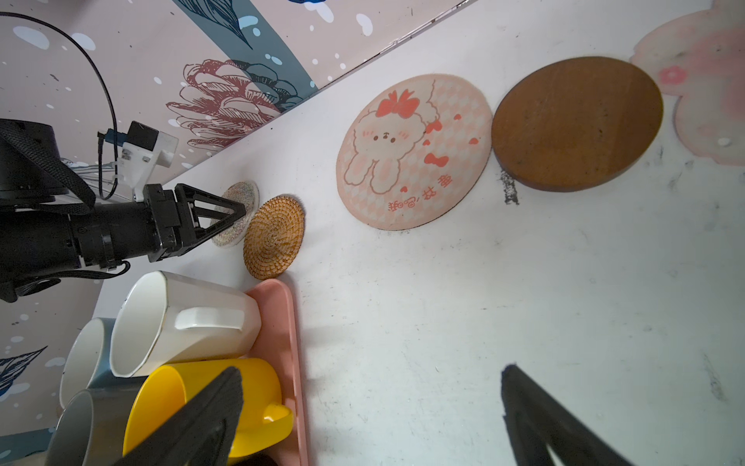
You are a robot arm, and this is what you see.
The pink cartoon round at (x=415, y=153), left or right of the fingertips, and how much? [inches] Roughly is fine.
2 in to the right
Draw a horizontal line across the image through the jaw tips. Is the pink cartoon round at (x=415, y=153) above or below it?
above
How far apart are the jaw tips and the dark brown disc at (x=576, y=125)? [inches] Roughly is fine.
9 in
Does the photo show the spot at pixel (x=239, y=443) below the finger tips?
yes
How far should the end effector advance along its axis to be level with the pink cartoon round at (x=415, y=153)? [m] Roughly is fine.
0.22 m
